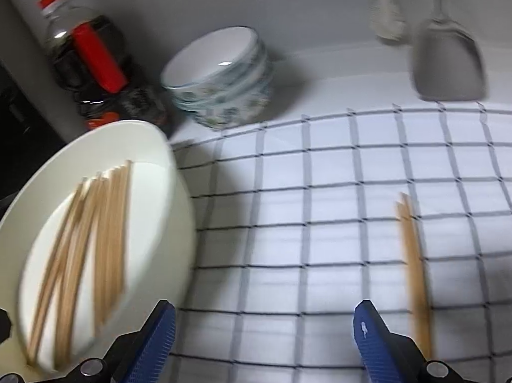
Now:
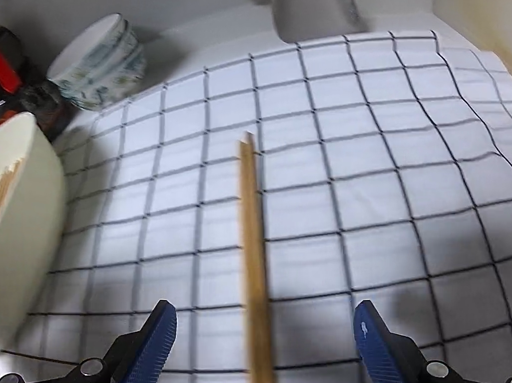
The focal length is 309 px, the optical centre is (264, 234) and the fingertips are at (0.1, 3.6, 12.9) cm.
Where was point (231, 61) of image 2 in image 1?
[377, 109]
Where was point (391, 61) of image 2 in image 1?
out of view
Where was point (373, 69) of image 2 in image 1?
[503, 143]
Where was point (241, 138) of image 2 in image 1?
[397, 199]
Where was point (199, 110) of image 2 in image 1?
[347, 156]
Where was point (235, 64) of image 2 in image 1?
[381, 113]
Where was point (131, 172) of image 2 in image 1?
[274, 211]
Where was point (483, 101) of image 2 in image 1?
out of view
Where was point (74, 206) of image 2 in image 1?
[204, 237]
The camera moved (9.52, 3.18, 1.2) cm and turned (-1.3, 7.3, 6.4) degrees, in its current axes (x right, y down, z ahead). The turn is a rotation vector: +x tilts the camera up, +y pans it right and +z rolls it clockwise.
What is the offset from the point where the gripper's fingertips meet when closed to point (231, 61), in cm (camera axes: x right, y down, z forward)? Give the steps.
Same point in image 1: (377, 109)
Lens distortion: too large to triangulate
Depth by eye: about 27.1 cm
Right of the camera: about -3.4 cm
Down from the camera: about -17.3 cm
From the fingertips = (right, down, depth) - fingertips = (-3.4, -17.3, 27.1) - (0.1, 3.6, 12.9) = (-3.5, -20.9, 14.2) cm
Between the fingers? no
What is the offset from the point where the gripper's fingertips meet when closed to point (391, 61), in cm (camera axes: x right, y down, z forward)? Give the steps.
Same point in image 1: out of view, so can't triangulate
Depth by eye: about 23.9 cm
Right of the camera: about 11.9 cm
Down from the camera: about -16.4 cm
From the fingertips = (right, down, depth) - fingertips = (11.9, -16.4, 23.9) - (0.1, 3.6, 12.9) = (11.8, -20.0, 11.0) cm
Between the fingers? no
